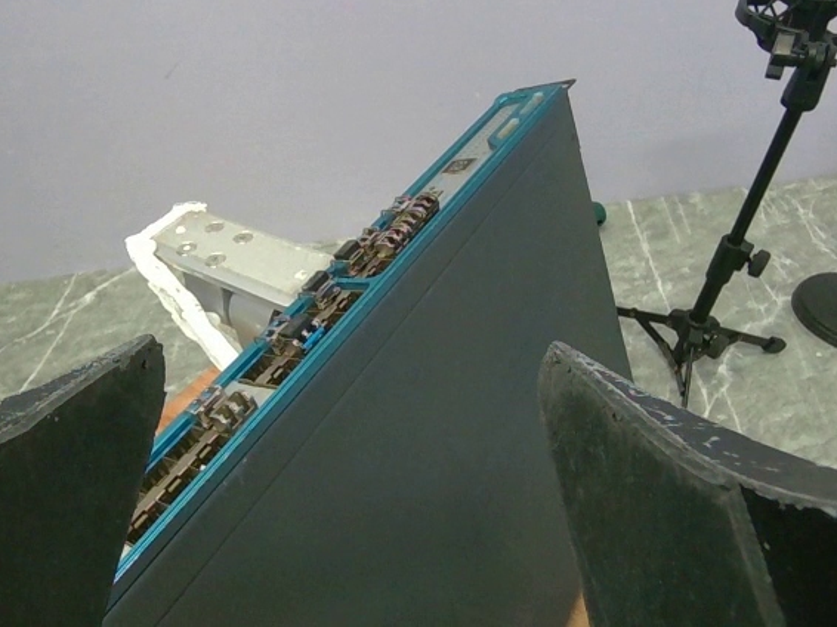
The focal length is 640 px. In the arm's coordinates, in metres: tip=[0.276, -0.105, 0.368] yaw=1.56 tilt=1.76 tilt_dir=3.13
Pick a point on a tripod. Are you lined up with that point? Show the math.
Tripod: pixel (790, 9)
Going straight down, the gripper lands at: (356, 603)
Error right in the image ≈ 0.285 m
Error up in the image ≈ 0.348 m
Image right, in the arm's axes = (cos(yaw), sin(yaw)) = (cos(1.56), sin(1.56)) = (0.011, 1.000)
Image up, in the arm's axes = (-sin(yaw), cos(yaw)) = (-1.000, 0.011)
Move = error right × image right + error up × image up = 0.285 × (0.011, 1.000) + 0.348 × (-1.000, 0.011) = (-0.345, 0.289) m
Target = tip + move = (0.276, -0.105) + (-0.345, 0.289) = (-0.069, 0.184) m
Distance to move = √((-0.345)² + 0.289²) = 0.450 m
Lined up (within 0.02 m)? 0.450 ≥ 0.02, so no
